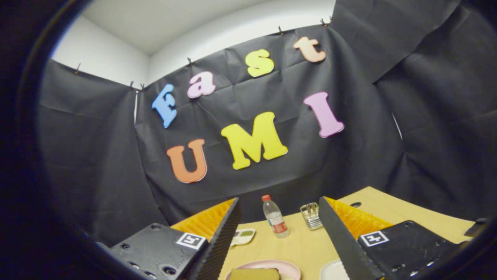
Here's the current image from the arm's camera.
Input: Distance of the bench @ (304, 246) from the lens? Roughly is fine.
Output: 44 cm
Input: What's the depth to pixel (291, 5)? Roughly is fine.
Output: 102 cm
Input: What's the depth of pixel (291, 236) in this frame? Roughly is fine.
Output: 54 cm
